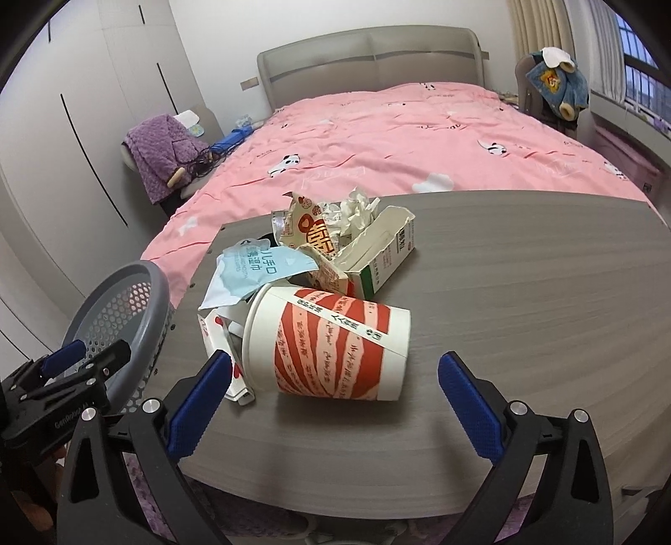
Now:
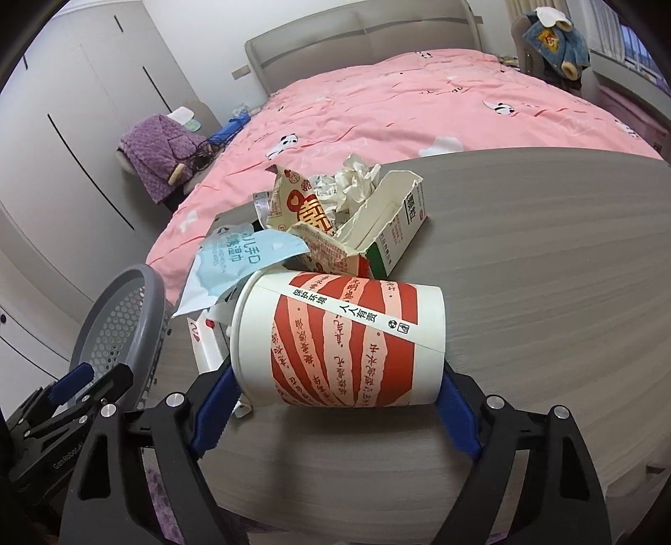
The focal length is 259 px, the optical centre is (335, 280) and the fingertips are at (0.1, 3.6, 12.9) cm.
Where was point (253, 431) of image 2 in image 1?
[254, 416]
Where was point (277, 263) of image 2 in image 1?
[288, 277]
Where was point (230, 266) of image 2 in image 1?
[251, 273]
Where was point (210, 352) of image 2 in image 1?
[219, 345]
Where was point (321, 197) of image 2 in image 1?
[328, 222]
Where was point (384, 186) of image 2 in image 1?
[382, 219]
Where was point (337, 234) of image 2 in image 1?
[338, 255]
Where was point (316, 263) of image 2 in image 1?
[315, 280]
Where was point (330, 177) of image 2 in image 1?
[335, 205]
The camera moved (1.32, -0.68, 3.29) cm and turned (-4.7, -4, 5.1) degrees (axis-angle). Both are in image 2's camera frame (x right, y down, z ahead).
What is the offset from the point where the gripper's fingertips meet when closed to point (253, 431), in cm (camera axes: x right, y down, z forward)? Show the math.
Match in image 1: (254, 416)
Lens distortion: large, but it mostly cancels out here
With the camera's turn undone = (254, 416) rotated by (4.7, 4, -5.1) degrees = (287, 393)
Shift in y = 393 - 431 = -38 px
Pixels from centre = 393 - 280 = 113 px
Depth = (focal length * move down - pixels from centre * move ahead) / shift = (259 * (-0.68) - 113 * 3.29) / (-38) = (-176.12 - 371.77) / (-38) = -547.89 / (-38) = 14.4 cm
Right of the camera ~ -5.5 cm
Down from the camera ~ 10.0 cm
From the fingertips = (right, down, depth) - fingertips = (-5.5, 10.0, 14.4) - (0.1, 3.6, 12.9) = (-5.6, 6.4, 1.5) cm
If I closed now, would that point be between the fingertips? no
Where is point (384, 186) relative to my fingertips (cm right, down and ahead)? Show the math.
Match in image 1: (382, 219)
Lens distortion: too large to triangulate
Estimated depth ~ 16.6 cm
Right of the camera ~ 3.3 cm
Down from the camera ~ -6.4 cm
From the fingertips = (right, down, depth) - fingertips = (3.3, -6.4, 16.6) - (0.1, 3.6, 12.9) = (3.2, -10.0, 3.7) cm
If I closed now, would that point be between the fingertips? no
